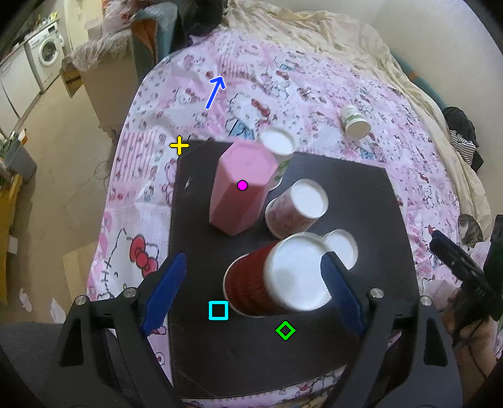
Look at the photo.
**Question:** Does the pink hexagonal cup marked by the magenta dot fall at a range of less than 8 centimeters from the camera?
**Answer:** no

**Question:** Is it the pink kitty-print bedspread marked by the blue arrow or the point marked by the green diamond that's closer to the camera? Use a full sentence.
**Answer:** Of the pink kitty-print bedspread marked by the blue arrow and the point marked by the green diamond, the shallower in depth is the point marked by the green diamond.

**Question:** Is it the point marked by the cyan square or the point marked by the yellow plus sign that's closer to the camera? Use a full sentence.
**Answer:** For the point marked by the cyan square versus the point marked by the yellow plus sign, closer to the camera is the point marked by the cyan square.

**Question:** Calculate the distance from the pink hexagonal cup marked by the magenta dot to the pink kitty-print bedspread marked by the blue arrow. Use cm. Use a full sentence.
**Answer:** The straight-line distance between the pink hexagonal cup marked by the magenta dot and the pink kitty-print bedspread marked by the blue arrow is 40.7 centimeters.

